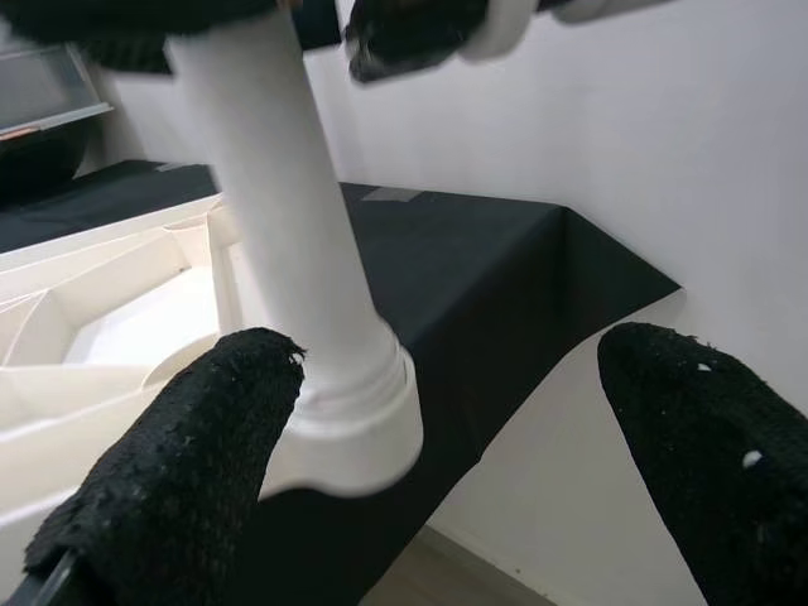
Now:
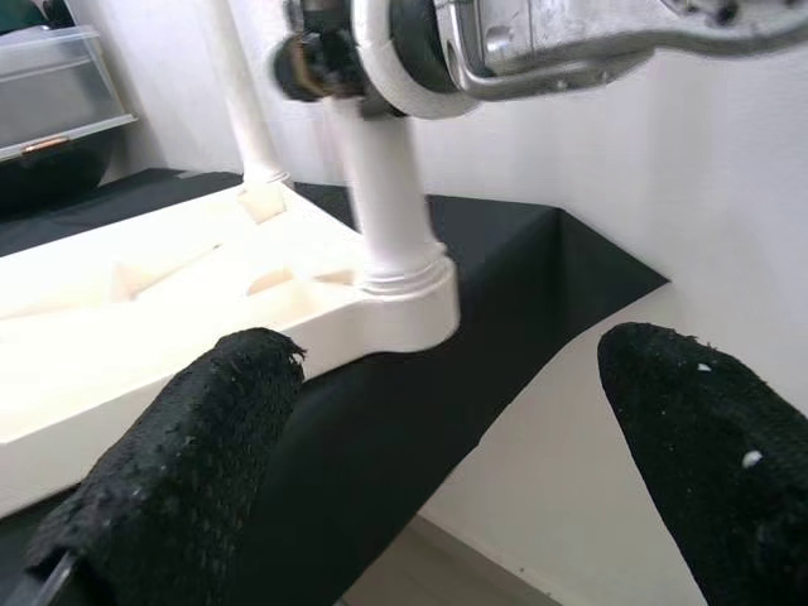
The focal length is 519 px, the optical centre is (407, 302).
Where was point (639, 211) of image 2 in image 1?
[649, 212]
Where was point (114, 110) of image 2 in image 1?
[87, 99]
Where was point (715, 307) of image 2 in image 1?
[728, 314]
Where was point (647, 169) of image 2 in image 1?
[659, 168]
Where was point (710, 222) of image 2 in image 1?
[725, 225]
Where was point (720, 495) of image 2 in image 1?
on the gripper
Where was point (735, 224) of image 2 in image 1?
[753, 227]
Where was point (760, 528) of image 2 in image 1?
on the gripper
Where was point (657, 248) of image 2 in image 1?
[667, 251]
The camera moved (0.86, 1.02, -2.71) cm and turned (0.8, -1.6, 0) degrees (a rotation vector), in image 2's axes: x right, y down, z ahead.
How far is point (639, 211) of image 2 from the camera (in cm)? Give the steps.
In image 1: (649, 212)
Lens distortion: small
Without the rotation = (649, 212) rotated by (-0.8, 1.6, 0) degrees = (666, 218)
Shift in x = 666 - 639 = 27 px
Pixels from centre = 666 - 407 = 259 px
Depth = (focal length * move right - pixels from centre * move ahead) / shift = (519 * 0.86 - 259 * (-2.71)) / 27 = (446.34 - (-701.89)) / 27 = 1148.23 / 27 = 42.5 cm
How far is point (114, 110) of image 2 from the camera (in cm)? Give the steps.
In image 1: (87, 99)
Lens distortion: small
Without the rotation = (87, 99) rotated by (-0.8, 1.6, 0) degrees = (108, 111)
Shift in x = 108 - 114 = -6 px, too small to triangulate
Estimated depth: about 87.3 cm
